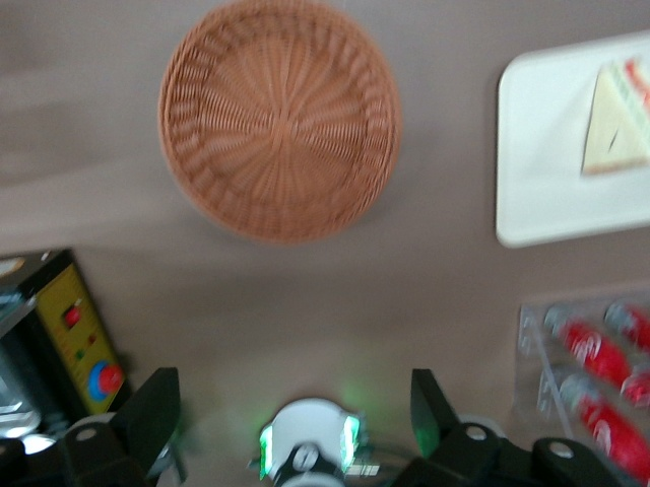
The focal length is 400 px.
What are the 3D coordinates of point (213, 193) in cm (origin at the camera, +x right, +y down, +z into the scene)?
(-15.3, -7.5, 53.0)

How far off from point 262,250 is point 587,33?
1.710ft

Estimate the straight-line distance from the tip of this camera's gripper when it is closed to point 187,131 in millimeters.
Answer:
424

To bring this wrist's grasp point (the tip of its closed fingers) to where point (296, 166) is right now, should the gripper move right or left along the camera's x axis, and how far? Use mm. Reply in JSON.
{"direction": "left", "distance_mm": 31}

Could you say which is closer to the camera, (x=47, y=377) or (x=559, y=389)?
(x=47, y=377)

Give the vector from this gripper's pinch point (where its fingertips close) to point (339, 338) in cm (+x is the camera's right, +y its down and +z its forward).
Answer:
(3.3, 10.2, 51.8)

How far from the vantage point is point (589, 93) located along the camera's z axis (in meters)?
0.53

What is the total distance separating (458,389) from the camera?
74.0 centimetres

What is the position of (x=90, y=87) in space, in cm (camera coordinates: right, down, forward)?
(-30.2, -20.6, 49.9)

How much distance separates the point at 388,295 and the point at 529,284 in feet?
0.77

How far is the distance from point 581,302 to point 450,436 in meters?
0.69

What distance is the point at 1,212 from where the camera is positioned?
0.56m

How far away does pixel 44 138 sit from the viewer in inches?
20.57

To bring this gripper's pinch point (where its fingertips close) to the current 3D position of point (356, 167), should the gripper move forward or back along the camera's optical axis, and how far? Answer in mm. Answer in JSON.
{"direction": "forward", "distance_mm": 372}

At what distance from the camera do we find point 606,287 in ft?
2.16

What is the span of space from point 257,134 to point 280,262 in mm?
198

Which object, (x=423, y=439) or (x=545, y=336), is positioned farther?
(x=545, y=336)

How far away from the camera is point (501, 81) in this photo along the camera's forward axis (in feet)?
1.68

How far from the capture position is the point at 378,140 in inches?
19.87

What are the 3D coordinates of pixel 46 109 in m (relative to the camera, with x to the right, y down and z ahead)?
(-0.365, -0.182, 0.508)

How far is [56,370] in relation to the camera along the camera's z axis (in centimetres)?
52.2

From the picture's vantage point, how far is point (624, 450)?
1.812 feet

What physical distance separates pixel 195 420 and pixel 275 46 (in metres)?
0.66

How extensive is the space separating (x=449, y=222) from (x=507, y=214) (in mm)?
88

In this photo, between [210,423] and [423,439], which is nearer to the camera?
[423,439]

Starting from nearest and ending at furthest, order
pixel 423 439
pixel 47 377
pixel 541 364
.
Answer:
pixel 423 439 < pixel 47 377 < pixel 541 364

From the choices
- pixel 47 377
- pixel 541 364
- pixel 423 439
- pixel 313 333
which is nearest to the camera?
pixel 423 439
